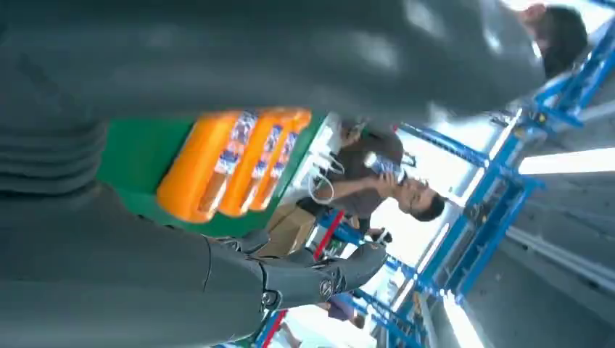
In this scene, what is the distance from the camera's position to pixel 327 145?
3.594ft

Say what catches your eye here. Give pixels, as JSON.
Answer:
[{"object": "table", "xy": [138, 155]}]

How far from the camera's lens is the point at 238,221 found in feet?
2.527
